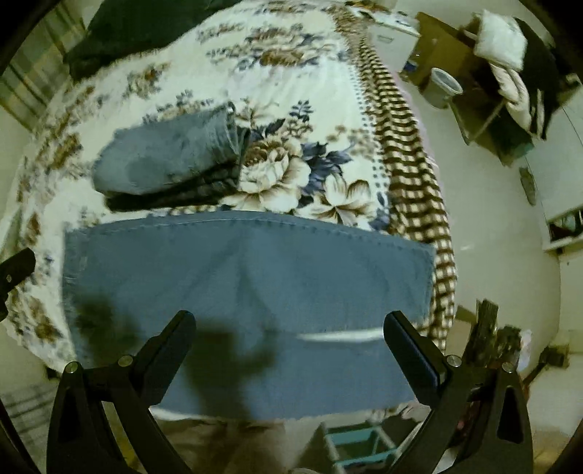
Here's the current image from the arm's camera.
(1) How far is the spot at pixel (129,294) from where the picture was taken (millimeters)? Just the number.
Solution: 276
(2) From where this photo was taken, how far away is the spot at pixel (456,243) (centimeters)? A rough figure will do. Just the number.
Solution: 88
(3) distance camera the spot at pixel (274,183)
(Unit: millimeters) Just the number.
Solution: 326
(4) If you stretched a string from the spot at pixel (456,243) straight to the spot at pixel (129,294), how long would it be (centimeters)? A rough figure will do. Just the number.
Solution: 123
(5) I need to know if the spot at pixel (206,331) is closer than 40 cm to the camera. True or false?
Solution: true
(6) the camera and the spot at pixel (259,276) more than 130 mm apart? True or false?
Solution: true
